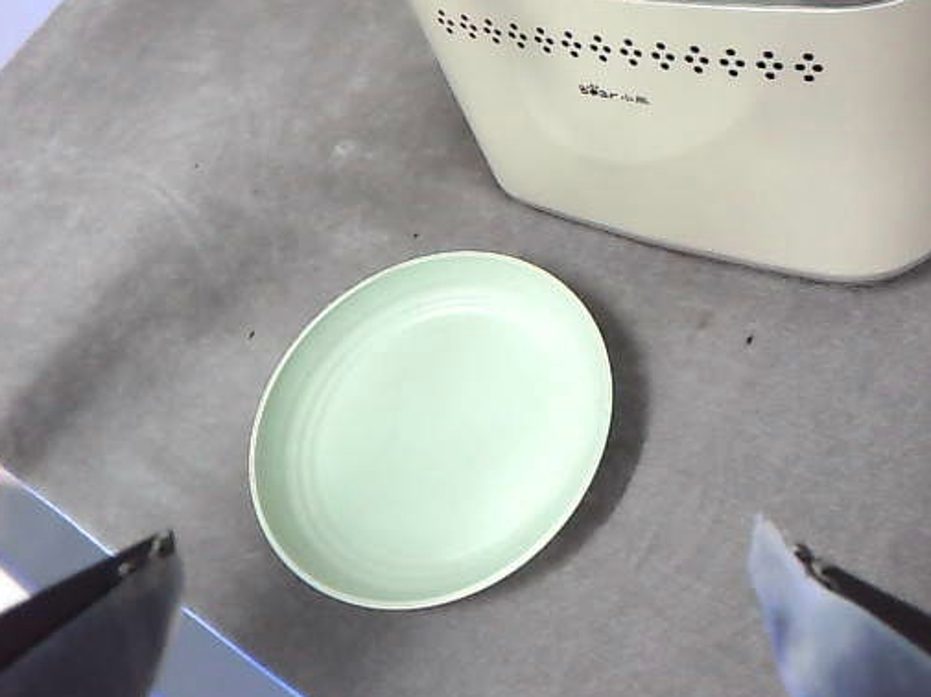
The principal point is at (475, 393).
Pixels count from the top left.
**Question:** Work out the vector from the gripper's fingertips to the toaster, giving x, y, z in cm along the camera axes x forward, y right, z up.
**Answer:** (17.2, 11.7, 12.9)

